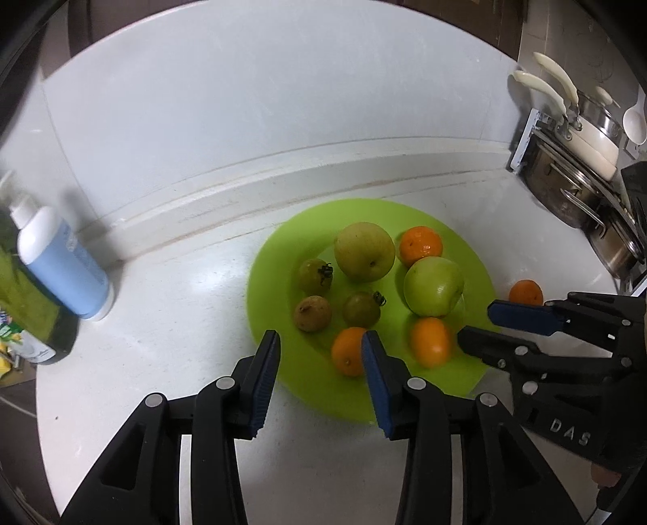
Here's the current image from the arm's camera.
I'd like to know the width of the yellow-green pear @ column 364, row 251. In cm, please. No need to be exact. 5 cm
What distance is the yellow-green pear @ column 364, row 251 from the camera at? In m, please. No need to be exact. 0.19 m
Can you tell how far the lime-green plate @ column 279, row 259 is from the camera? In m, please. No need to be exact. 0.21 m
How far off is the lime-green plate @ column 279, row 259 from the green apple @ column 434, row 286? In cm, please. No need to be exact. 13 cm
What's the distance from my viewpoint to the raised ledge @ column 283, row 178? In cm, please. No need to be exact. 26 cm
